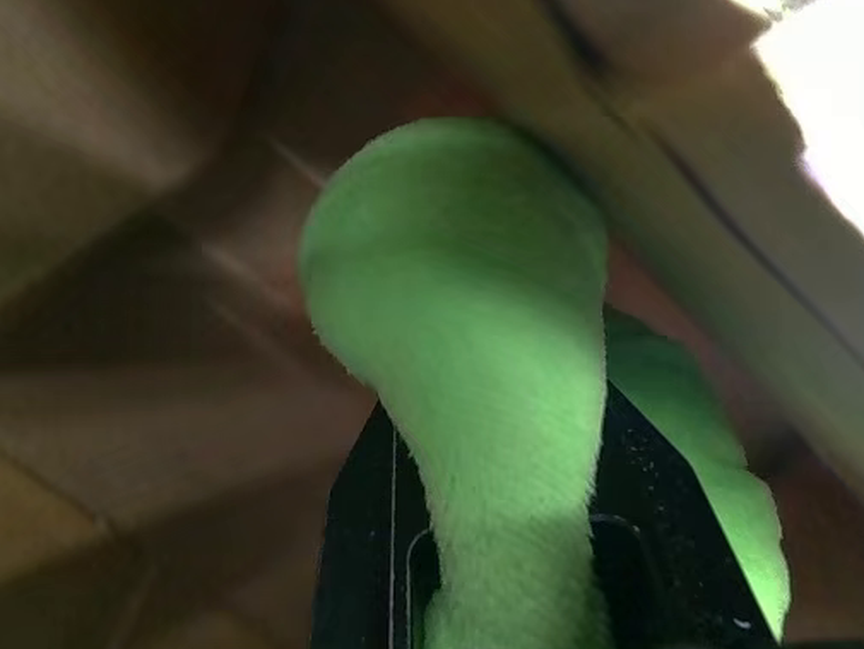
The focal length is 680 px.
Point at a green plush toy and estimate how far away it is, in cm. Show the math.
Location: (452, 257)
Endpoints: (449, 120), (605, 607)
Size in the image = sqrt((605 - 449)^2 + (607 - 120)^2) = 511 px
Real size: about 5.6 cm
Depth = focal length * real size / size in the image = 680 * 5.6 / 511 = 7.5 cm
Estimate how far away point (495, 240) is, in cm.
7.0
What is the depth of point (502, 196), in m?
0.07
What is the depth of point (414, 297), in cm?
6.7
